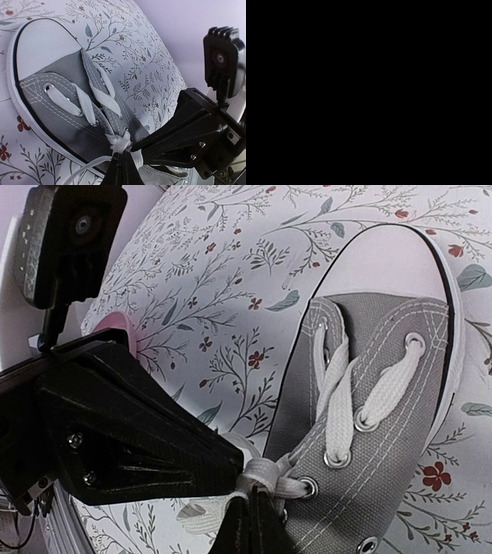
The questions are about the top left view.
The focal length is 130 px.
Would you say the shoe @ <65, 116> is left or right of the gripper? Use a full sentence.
Measured against the claw, the shoe @ <65, 116> lies left.
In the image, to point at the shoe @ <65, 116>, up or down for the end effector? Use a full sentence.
In the gripper's camera frame, the direction toward the shoe @ <65, 116> is up.
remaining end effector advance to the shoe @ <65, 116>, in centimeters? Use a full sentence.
Projected onto the approach axis, the distance from the fingertips to the shoe @ <65, 116> comes to 1.6 centimeters.
